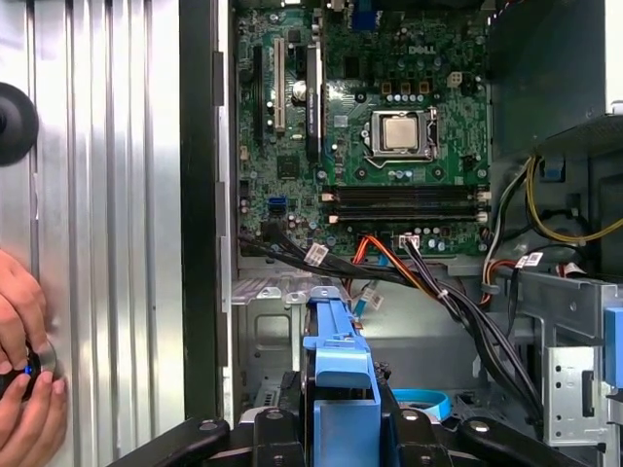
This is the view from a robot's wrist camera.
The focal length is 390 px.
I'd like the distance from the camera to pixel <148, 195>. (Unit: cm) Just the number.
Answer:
39.1
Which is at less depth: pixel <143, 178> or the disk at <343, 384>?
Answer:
disk at <343, 384>
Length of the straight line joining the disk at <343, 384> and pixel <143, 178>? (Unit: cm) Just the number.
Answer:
34.3
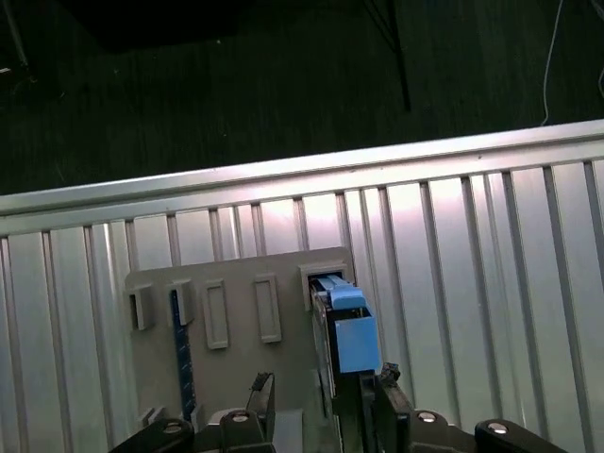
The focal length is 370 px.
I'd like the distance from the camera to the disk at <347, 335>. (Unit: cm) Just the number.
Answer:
18.7
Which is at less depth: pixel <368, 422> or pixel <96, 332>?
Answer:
pixel <368, 422>
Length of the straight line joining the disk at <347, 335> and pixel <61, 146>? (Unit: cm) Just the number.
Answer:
128.4
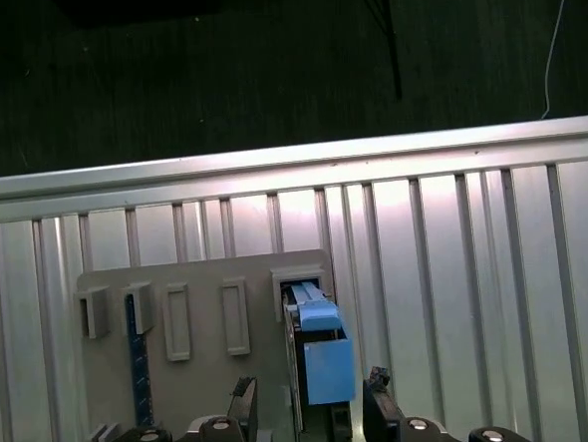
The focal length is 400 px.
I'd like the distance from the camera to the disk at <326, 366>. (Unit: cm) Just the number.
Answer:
16.9
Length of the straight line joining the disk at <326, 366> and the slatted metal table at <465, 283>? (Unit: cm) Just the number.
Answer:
20.8
